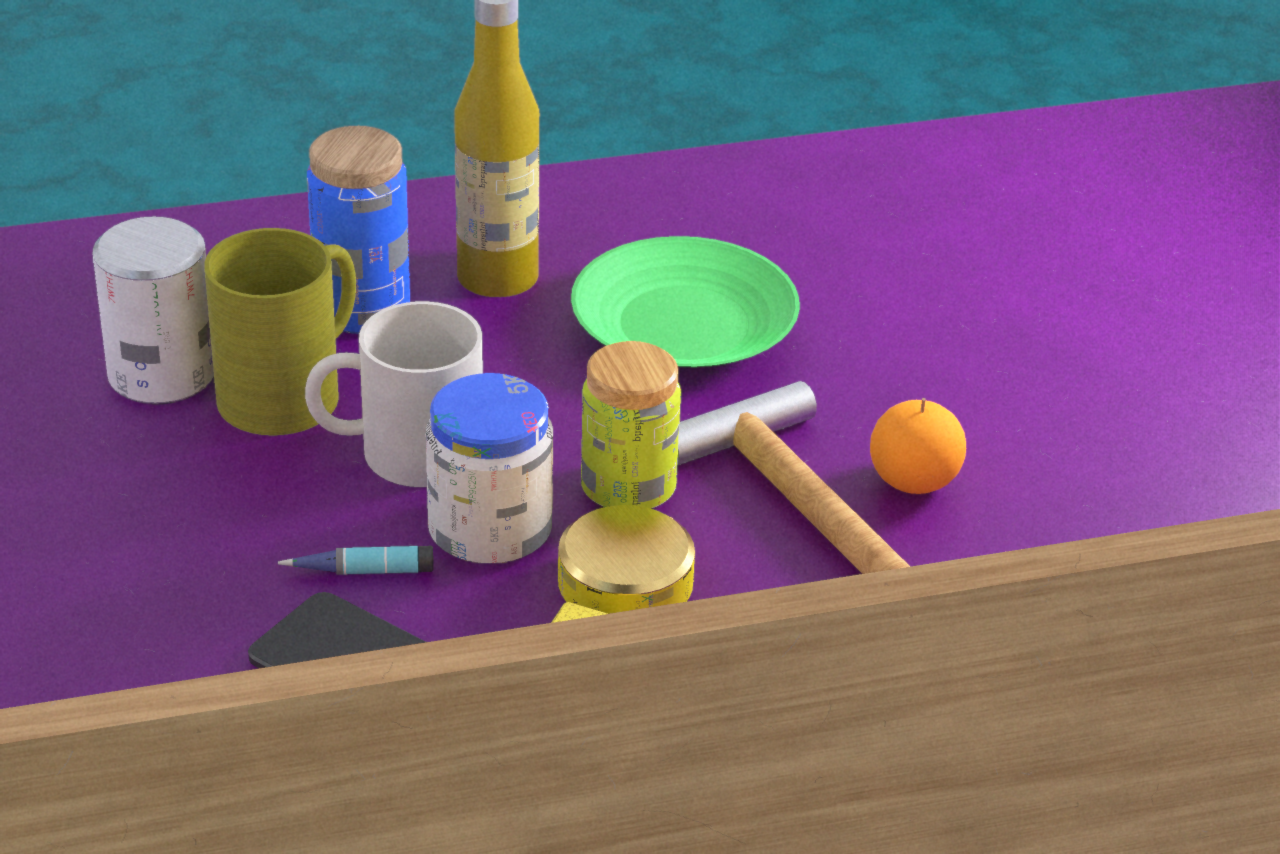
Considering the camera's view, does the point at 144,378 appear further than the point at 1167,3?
No

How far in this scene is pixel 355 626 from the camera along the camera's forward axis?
5.065ft

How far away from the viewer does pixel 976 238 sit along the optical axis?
192.5 centimetres

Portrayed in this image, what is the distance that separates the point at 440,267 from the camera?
1872 millimetres

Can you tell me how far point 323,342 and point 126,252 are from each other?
0.470 ft

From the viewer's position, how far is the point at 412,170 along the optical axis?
375.0 centimetres

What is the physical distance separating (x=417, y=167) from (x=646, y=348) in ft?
7.163

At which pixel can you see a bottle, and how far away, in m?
(497, 161), 1.773 m

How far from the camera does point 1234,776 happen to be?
121.0 centimetres

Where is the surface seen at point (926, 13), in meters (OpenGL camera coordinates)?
(0.475, 0.686, -4.188)

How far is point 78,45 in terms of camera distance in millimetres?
4018

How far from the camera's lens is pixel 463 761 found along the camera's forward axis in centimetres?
106.8

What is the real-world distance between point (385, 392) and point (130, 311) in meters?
0.190

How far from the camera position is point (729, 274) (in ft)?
6.085

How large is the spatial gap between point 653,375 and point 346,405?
0.249 m

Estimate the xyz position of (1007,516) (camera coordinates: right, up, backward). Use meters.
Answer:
(0.242, -0.059, -1.660)

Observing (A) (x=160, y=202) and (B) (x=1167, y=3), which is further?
(B) (x=1167, y=3)

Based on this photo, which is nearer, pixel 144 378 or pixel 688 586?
pixel 688 586

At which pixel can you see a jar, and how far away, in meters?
(489, 468), 1.553 meters
